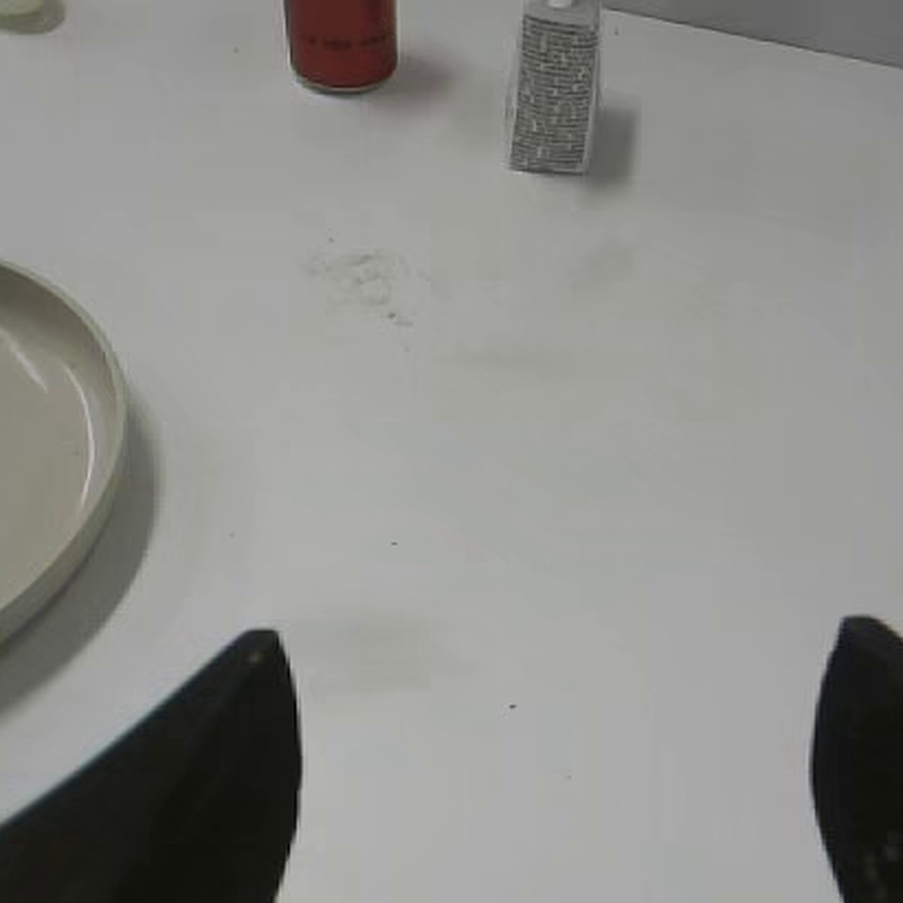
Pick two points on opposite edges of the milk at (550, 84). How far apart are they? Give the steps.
Actual size ≈ 4.1 cm
Opposite edges: (514, 80), (599, 91)
Size in the image = √((599 − 514)² + (91 − 80)²) = 86 px
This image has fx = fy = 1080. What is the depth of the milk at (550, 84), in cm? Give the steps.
Distance = focal length × actual size ÷ size in the image = 1080 × 4.1 ÷ 86 = 51.5 cm
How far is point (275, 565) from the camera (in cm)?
39.7
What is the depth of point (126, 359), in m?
0.462
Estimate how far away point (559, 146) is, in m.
0.539
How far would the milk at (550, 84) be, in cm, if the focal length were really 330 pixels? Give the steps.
Distance = focal length × actual size ÷ size in the image = 330 × 4.1 ÷ 86 = 15.7 cm
